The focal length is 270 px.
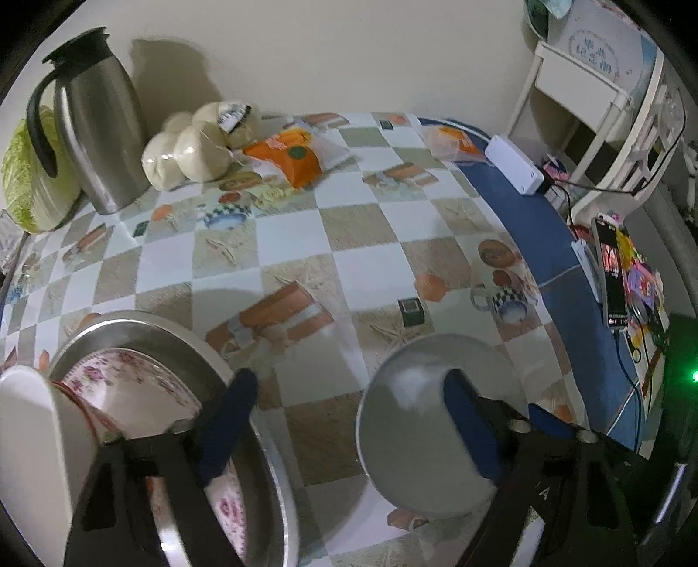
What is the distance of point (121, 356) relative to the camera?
126 millimetres

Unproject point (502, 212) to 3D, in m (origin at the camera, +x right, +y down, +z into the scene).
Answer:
(0.210, -0.119, 0.306)

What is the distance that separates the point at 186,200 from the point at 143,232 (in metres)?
0.06

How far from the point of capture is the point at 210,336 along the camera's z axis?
0.642 feet

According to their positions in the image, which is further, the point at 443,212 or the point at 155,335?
the point at 443,212

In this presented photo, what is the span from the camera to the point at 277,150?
10.24 inches

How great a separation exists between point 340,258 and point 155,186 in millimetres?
255

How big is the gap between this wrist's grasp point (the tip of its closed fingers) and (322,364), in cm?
6.9

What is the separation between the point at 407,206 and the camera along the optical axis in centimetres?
28.3

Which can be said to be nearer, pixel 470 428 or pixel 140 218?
pixel 470 428

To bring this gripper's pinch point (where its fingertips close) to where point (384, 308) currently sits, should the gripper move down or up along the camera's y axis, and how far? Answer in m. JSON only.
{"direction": "up", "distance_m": 0.028}

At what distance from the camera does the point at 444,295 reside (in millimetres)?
232

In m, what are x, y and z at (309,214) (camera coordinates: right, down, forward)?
(-0.039, -0.087, 0.263)

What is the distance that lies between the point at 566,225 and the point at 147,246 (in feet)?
1.97

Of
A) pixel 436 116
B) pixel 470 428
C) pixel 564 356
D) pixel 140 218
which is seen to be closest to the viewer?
pixel 470 428

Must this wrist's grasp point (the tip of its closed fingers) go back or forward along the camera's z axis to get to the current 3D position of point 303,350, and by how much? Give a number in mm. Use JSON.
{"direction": "forward", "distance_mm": 68}

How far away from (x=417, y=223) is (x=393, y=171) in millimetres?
96

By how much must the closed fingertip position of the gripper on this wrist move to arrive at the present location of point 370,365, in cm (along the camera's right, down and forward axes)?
(1.7, 1.5, 6.7)

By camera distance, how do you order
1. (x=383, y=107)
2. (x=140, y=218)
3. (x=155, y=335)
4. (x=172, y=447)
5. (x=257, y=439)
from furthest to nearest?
(x=383, y=107)
(x=140, y=218)
(x=155, y=335)
(x=257, y=439)
(x=172, y=447)

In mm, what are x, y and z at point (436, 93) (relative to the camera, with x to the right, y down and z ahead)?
(166, -390, 375)

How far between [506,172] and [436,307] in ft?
1.04

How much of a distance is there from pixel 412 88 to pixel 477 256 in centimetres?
35.2

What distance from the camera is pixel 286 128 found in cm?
34.5

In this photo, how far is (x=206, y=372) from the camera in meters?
0.13

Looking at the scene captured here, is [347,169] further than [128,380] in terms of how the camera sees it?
Yes

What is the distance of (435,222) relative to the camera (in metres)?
0.28

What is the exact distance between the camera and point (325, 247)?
24.4 centimetres
